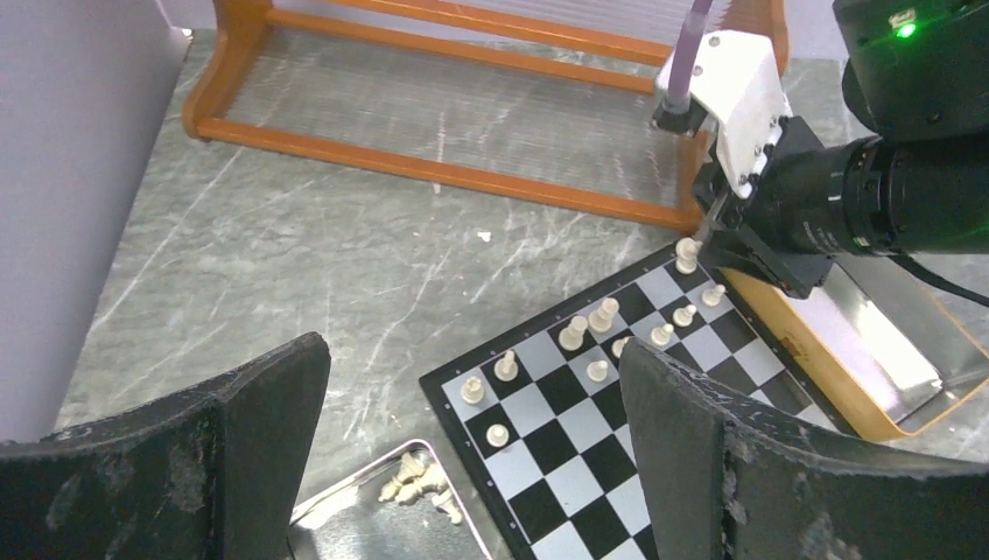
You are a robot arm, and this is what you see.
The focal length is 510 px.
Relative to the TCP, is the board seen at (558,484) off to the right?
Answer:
yes
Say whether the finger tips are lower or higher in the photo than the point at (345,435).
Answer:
higher
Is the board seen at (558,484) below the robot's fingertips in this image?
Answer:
yes
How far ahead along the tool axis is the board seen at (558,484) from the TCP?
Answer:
3.6 centimetres
